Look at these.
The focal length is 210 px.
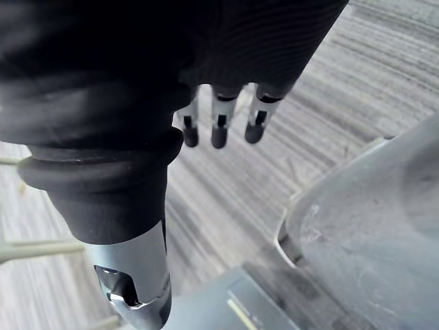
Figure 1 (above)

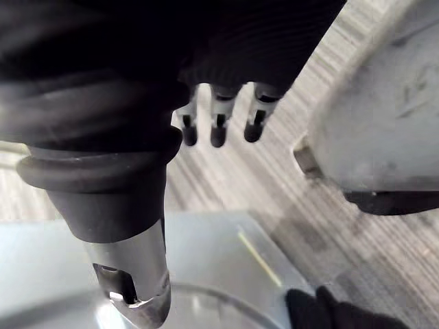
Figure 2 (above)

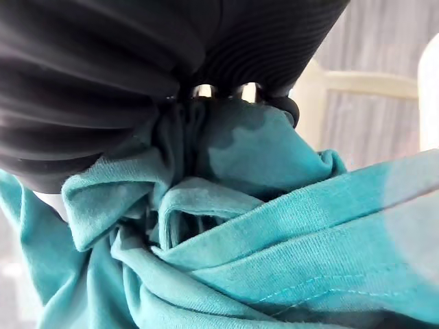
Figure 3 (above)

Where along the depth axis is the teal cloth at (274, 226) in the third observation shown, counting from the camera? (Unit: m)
0.063 m
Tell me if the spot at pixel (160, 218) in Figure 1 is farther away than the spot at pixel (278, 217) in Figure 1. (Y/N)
N
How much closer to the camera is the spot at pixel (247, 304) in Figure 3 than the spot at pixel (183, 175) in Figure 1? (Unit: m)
0.616 m
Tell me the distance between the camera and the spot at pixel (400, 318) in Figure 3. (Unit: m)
0.067 m
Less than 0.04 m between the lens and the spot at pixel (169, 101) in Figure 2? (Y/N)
N
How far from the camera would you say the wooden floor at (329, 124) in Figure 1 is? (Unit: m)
0.444 m
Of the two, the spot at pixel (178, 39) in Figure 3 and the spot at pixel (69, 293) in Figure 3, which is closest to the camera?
the spot at pixel (178, 39) in Figure 3
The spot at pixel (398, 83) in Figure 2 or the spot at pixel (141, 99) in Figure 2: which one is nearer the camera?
the spot at pixel (141, 99) in Figure 2
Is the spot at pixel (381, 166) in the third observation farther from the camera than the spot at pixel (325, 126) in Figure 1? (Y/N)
N
